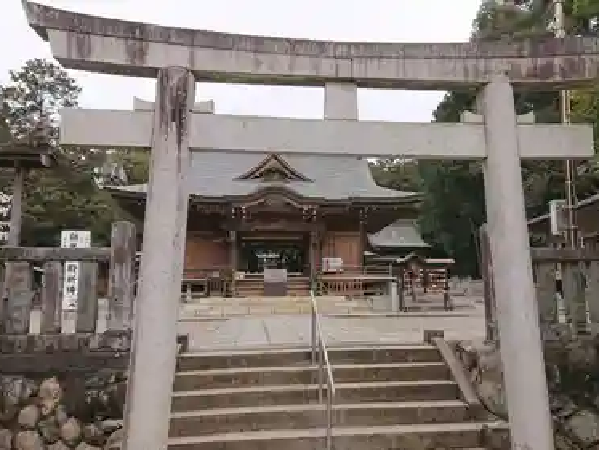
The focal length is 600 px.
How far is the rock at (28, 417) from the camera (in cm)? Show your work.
Endpoints: (29, 404), (29, 428)
Physical size: about 20.0 cm
Apparent size = 428 - 404 = 24 px
Distance from the camera = focal length * physical size / apparent size = 600 * 20.0 / 24 = 500.0 cm
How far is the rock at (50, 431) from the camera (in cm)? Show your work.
Endpoints: (48, 418), (48, 443)
Physical size: about 21.3 cm
Apparent size = 443 - 418 = 25 px
Distance from the camera = focal length * physical size / apparent size = 600 * 21.3 / 25 = 511.2 cm
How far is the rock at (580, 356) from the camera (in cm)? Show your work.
Endpoints: (568, 356), (597, 356)
Physical size: about 27.6 cm
Apparent size = 597 - 568 = 29 px
Distance from the camera = focal length * physical size / apparent size = 600 * 27.6 / 29 = 571.0 cm
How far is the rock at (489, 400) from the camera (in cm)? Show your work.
Endpoints: (477, 376), (506, 419)
Physical size: about 48.7 cm
Apparent size = sqrt((506 - 477)^2 + (419 - 376)^2) = 52 px
Distance from the camera = focal length * physical size / apparent size = 600 * 48.7 / 52 = 561.9 cm
